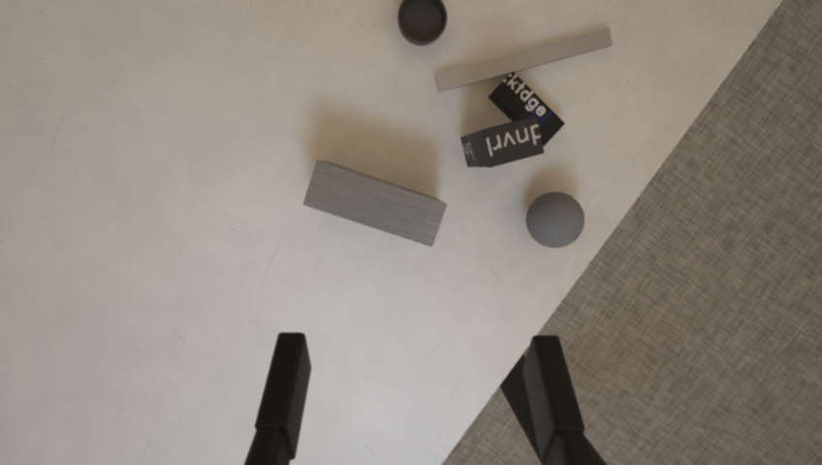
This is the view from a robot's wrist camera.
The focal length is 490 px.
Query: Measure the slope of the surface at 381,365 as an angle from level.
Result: 0 deg
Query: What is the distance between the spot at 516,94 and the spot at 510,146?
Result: 7.7 cm
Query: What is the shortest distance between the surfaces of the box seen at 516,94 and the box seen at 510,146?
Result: 0.7 cm
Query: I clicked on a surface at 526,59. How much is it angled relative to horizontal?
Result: 0 deg
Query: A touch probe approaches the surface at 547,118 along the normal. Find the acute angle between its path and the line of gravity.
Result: 0 deg
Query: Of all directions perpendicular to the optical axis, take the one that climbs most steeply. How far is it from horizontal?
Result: 9 deg
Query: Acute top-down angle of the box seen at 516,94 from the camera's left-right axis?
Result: 42 deg
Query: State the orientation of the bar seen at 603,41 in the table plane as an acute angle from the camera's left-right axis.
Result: 15 deg
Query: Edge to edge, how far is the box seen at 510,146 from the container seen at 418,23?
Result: 6.6 cm
